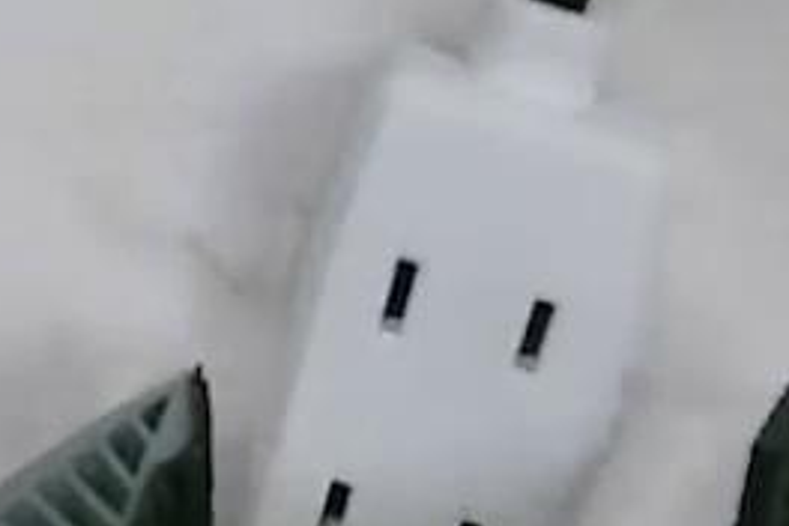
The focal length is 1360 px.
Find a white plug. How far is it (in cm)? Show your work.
Pixel: (482, 252)
Opposite edges: (307, 263), (639, 351)
Apparent size = √((639 - 307)² + (351 - 263)²) = 343 px
Physical size ≈ 3.3 cm
Depth = focal length × physical size / apparent size = 1360 × 3.3 / 343 = 13.1 cm
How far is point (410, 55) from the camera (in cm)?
13.0
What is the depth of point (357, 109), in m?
0.136
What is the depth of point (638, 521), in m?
0.143
